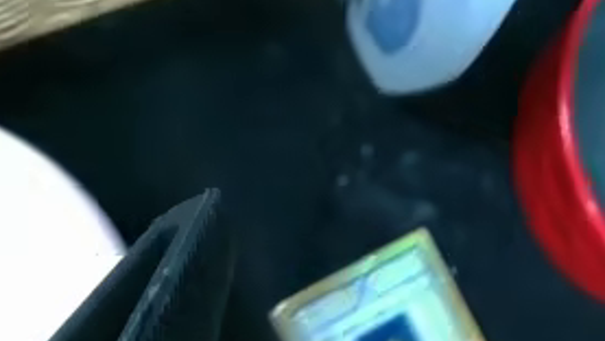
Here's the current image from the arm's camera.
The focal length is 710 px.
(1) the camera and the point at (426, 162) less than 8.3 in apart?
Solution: No
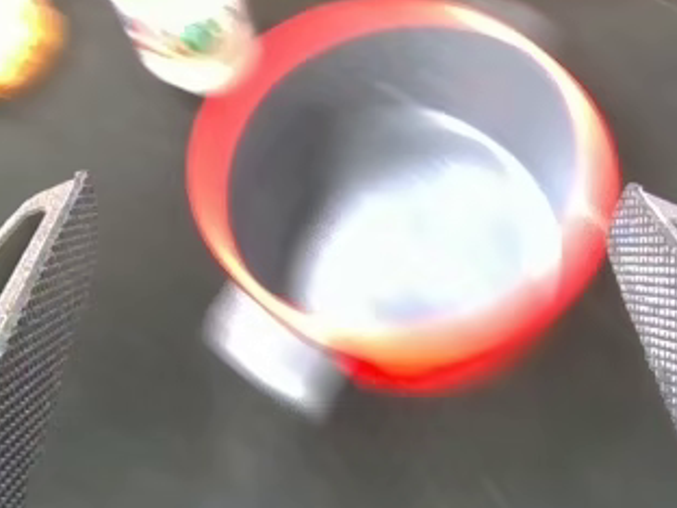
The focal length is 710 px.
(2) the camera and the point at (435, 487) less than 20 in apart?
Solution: Yes
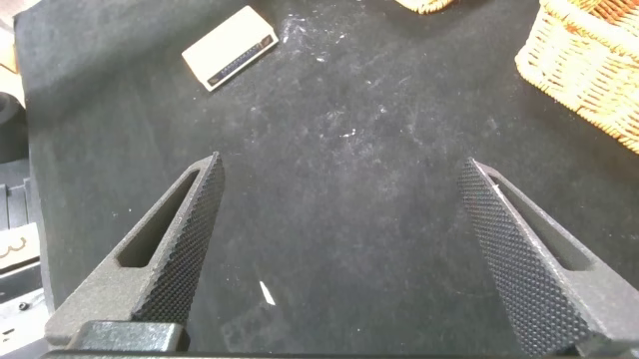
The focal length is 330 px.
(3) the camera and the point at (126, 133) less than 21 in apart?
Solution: Yes
